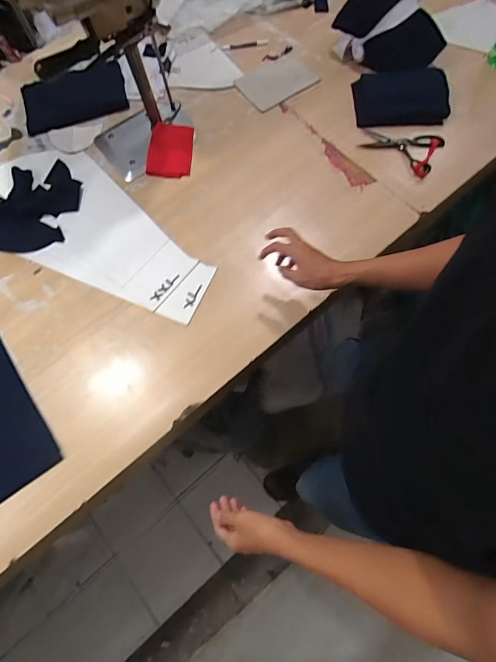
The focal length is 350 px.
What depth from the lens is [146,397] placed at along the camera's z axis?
29.05 inches

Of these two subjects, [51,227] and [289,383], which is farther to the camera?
[289,383]

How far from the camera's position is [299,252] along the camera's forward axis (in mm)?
651

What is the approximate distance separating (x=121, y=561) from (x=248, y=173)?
1.44 m

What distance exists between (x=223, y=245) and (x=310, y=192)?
0.872 ft

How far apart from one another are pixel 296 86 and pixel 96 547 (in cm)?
172.6

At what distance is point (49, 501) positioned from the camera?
2.218 ft

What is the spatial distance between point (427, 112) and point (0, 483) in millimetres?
1336

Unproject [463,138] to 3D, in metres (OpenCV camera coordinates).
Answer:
(0.570, -0.511, 0.932)

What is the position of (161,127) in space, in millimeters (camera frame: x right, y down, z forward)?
(-228, -535, 925)

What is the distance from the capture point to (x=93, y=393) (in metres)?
0.75

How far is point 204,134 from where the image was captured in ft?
3.10

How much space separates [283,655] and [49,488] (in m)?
0.61

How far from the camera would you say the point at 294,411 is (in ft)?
4.43

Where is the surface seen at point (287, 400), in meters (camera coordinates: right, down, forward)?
(0.148, 0.265, 1.336)

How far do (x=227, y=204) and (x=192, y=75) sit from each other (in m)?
0.44

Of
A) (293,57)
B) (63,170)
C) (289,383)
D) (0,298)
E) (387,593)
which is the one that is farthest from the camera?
(289,383)

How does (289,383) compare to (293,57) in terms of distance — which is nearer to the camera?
(293,57)

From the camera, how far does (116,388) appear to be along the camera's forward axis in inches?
29.53

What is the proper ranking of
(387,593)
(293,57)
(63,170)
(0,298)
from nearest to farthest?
(387,593) → (0,298) → (63,170) → (293,57)

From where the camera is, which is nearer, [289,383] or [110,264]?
[110,264]

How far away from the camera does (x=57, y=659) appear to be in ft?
4.01

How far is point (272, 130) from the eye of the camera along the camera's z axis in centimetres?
95.6
